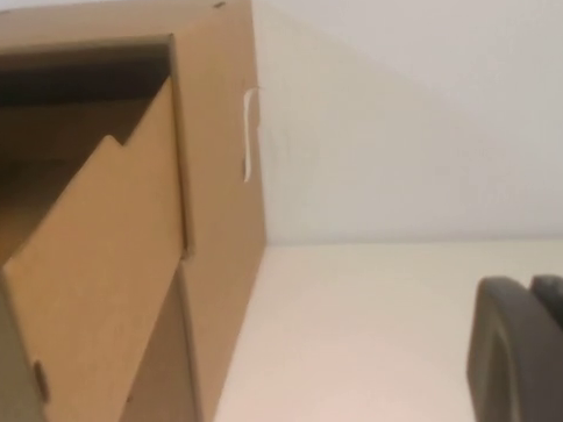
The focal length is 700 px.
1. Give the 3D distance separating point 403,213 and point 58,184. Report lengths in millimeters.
Approximately 391 mm.
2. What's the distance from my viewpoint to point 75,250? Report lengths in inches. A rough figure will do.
Approximately 11 in.
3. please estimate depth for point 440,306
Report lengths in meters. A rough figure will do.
Approximately 0.65 m.
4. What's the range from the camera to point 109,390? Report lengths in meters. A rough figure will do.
Approximately 0.32 m.
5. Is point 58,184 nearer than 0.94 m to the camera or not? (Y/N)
Y.
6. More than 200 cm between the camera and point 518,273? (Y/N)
N.
